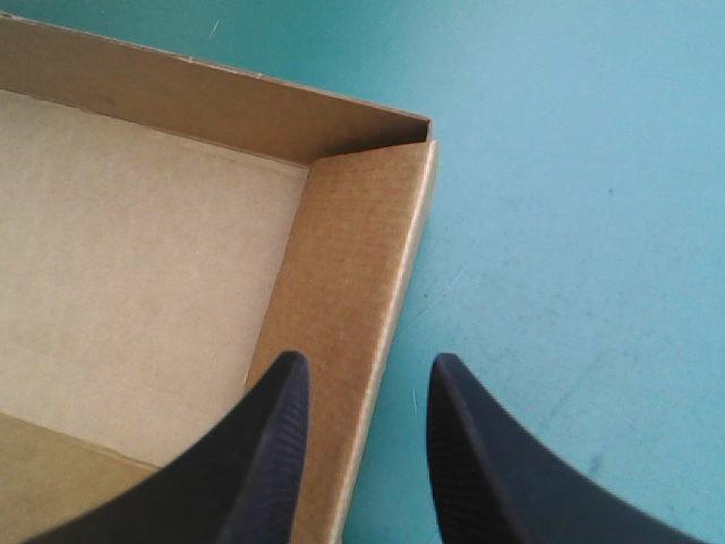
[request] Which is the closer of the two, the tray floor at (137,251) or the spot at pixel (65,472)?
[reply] The spot at pixel (65,472)
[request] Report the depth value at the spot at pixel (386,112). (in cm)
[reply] 21.5 cm
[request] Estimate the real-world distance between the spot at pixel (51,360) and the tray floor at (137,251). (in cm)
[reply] 7.3 cm
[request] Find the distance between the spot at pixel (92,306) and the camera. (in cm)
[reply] 30.6 cm
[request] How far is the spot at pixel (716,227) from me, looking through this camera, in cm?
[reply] 30.4 cm
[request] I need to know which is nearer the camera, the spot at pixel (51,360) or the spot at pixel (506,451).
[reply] The spot at pixel (506,451)
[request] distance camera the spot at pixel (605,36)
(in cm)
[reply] 32.9 cm
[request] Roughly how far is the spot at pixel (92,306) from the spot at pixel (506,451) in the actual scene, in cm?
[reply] 27.9 cm
